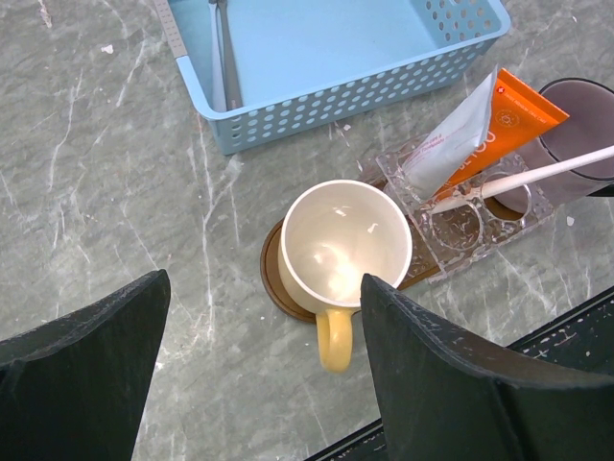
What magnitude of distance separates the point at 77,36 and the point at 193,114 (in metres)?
0.153

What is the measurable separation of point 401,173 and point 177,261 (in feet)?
0.672

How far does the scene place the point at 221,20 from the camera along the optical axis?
44.0cm

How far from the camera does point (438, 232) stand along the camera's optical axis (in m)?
0.289

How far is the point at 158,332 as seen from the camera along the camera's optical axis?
0.438 feet

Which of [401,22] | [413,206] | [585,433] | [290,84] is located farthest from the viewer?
[401,22]

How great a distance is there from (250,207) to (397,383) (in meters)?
0.300

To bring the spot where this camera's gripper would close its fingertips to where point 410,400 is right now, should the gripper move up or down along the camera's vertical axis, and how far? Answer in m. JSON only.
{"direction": "down", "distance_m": 0.020}

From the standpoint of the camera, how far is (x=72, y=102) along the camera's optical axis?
0.392 metres

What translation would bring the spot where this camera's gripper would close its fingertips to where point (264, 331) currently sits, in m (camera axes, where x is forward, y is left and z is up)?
(0.209, 0.022, -0.069)

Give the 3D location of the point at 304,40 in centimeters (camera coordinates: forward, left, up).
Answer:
(44.9, 0.3, 20.5)

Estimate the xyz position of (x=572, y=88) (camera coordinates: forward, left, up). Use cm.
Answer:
(34.2, -21.1, 11.3)

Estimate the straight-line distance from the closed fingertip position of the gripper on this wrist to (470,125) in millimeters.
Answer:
159

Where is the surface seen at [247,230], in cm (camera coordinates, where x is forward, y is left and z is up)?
(38.1, 5.5, 0.0)

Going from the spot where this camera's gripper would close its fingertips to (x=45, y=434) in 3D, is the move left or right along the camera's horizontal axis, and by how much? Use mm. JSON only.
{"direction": "left", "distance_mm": 30}

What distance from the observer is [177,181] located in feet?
1.262

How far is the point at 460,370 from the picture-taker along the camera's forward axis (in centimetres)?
7.0

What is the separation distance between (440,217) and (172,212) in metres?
0.232

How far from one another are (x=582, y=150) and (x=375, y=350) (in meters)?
0.356

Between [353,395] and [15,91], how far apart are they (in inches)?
16.85

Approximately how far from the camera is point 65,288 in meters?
0.342

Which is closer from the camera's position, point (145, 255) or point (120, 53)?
point (145, 255)

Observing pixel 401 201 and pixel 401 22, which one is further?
pixel 401 22

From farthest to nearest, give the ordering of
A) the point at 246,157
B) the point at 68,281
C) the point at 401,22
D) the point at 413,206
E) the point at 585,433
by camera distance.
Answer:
the point at 401,22 → the point at 246,157 → the point at 68,281 → the point at 413,206 → the point at 585,433

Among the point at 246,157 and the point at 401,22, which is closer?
the point at 246,157

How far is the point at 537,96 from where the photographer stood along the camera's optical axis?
243 mm

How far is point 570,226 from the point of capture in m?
0.431
